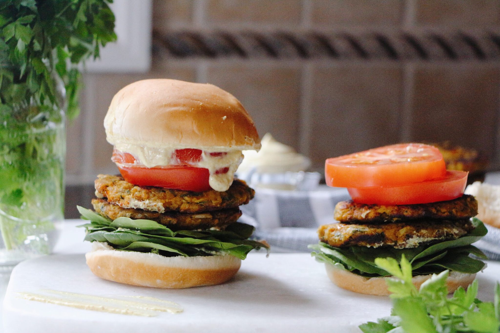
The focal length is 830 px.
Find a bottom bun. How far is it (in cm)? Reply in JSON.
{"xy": [160, 268], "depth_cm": 51.0}
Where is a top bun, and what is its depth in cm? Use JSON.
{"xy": [179, 117], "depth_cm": 50.5}
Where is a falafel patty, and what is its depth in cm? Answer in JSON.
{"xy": [170, 196], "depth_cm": 51.2}
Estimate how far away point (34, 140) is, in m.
0.569
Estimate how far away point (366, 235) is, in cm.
50.8
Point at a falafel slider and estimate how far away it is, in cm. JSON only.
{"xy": [172, 186], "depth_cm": 52.2}
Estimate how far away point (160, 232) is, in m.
0.508
